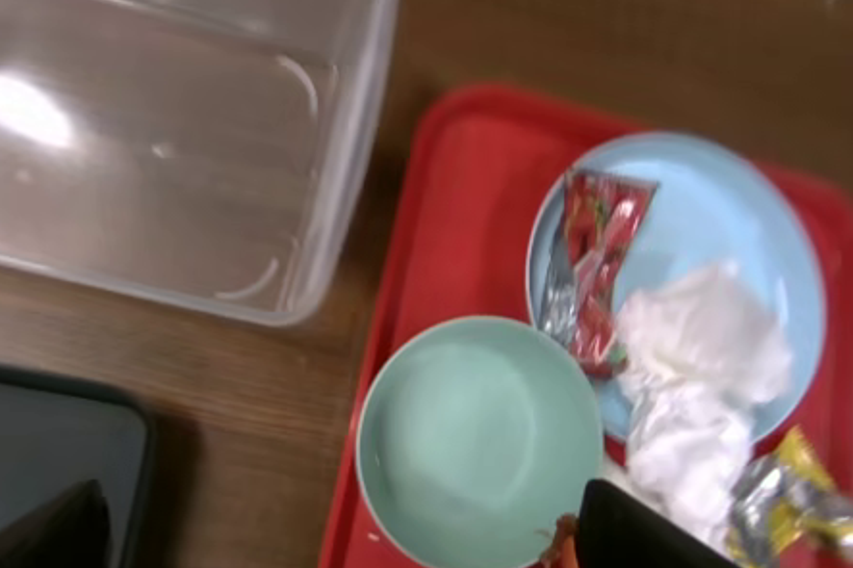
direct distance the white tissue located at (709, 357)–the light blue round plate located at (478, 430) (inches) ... 4.8
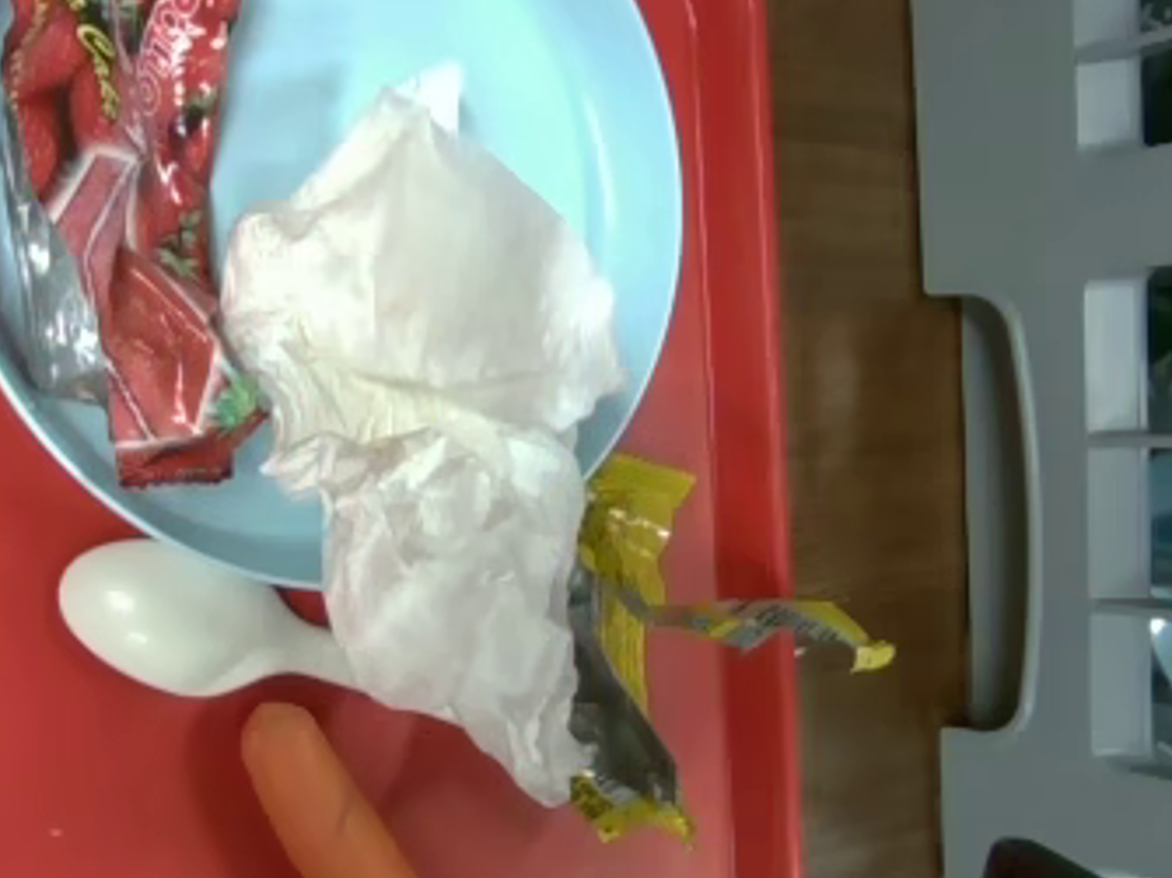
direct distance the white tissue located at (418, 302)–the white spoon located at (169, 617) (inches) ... 3.4
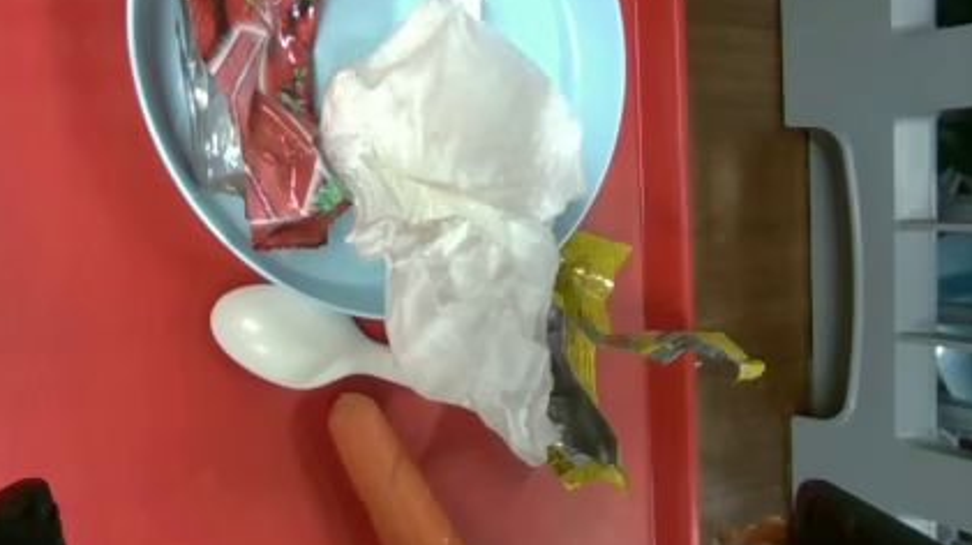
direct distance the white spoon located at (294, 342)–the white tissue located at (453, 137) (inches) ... 3.4
